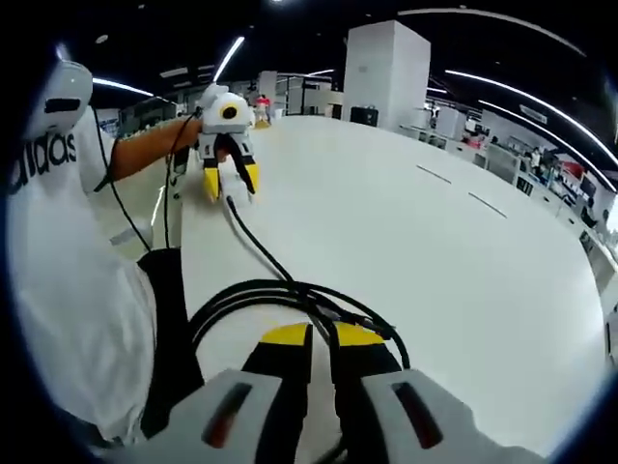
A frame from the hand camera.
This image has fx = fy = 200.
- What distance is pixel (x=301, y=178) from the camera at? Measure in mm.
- 370 mm.
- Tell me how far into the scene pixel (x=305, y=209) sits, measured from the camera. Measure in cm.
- 28 cm.
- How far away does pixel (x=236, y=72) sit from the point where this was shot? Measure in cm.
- 444 cm.
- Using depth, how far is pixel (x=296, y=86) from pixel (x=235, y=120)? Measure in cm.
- 695 cm.
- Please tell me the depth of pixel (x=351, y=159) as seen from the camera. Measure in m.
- 0.50 m.
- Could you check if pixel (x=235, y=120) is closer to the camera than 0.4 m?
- Yes.
